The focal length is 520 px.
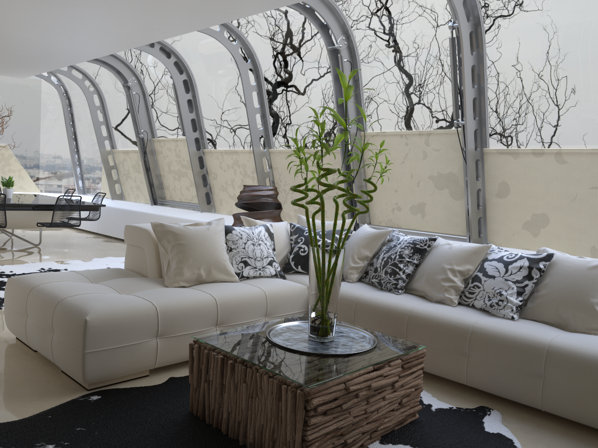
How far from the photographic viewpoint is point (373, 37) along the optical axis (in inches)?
217

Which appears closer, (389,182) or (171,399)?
(171,399)

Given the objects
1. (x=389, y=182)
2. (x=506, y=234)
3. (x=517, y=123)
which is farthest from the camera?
(x=389, y=182)

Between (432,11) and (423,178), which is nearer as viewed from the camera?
(432,11)

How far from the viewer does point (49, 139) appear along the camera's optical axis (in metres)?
11.3

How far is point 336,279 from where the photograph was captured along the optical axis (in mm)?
2817

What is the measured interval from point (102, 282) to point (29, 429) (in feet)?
4.86

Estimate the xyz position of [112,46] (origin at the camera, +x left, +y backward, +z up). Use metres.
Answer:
(2.42, -6.72, 2.30)

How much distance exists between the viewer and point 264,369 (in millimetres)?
2428

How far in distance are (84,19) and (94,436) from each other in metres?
4.67

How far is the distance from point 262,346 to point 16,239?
802cm

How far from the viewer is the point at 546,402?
116 inches

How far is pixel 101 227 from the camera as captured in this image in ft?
33.6

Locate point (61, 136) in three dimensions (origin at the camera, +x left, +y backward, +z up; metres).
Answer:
(5.22, -11.37, 1.92)

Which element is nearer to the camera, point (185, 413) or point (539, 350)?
point (185, 413)

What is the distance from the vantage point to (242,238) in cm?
425

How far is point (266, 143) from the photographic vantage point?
7157 mm

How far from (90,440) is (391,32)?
461 cm

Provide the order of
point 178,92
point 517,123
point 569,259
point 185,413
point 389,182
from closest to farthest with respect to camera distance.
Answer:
point 185,413 < point 569,259 < point 517,123 < point 389,182 < point 178,92

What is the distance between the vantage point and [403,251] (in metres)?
4.08

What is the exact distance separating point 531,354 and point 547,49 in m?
2.79

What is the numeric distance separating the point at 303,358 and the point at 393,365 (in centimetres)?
47

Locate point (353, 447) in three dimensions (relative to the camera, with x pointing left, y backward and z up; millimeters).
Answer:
(-256, -2457, -1062)
